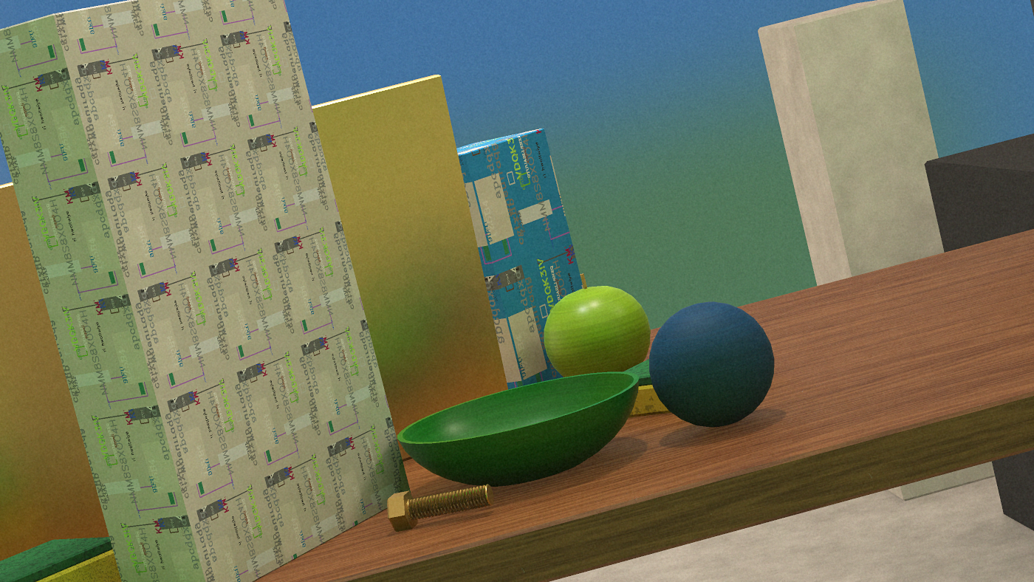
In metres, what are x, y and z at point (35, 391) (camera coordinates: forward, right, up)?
(1.330, -0.281, -0.059)

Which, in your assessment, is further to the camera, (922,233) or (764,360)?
(922,233)

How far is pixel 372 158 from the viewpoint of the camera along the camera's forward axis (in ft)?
4.606

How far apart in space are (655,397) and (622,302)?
0.147 meters

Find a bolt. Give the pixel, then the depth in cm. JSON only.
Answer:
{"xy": [434, 505], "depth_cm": 121.9}

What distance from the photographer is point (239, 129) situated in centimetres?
123.4

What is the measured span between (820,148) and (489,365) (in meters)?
2.202

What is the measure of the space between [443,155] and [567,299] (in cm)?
15.4

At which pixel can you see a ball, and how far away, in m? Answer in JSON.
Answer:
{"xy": [711, 364], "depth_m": 1.257}

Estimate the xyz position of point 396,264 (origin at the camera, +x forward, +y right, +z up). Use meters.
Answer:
(1.417, -0.075, 0.017)

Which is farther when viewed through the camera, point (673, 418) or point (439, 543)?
point (673, 418)

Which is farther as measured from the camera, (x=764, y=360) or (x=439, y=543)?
(x=764, y=360)

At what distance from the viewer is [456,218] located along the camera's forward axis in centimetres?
143.1

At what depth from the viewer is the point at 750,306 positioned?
67.99 inches

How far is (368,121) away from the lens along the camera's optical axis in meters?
1.401

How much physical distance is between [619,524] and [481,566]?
7.4cm

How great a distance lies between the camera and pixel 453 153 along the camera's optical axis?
142.6 cm

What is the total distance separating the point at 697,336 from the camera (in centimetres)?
126.2

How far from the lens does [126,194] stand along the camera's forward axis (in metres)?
1.151
